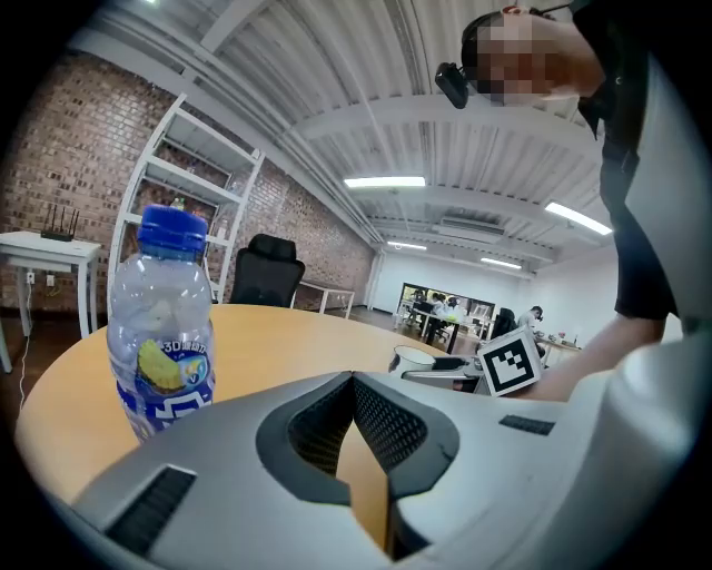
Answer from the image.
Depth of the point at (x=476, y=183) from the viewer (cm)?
209.6

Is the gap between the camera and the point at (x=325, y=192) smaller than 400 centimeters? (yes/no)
yes

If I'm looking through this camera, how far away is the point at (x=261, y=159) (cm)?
129.9

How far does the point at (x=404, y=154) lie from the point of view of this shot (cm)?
204.6

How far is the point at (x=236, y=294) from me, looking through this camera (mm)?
991

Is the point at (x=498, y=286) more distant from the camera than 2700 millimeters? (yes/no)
yes

